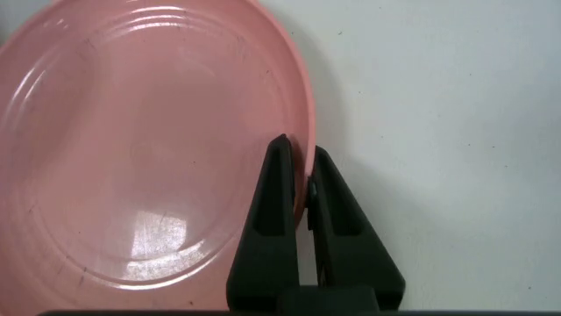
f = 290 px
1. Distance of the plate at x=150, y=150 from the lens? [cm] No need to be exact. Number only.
15
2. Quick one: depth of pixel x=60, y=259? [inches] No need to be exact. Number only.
5
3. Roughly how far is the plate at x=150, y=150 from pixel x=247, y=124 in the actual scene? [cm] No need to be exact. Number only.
5
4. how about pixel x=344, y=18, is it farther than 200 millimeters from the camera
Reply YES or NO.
NO
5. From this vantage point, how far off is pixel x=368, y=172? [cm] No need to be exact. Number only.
14
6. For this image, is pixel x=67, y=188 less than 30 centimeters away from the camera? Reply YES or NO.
YES
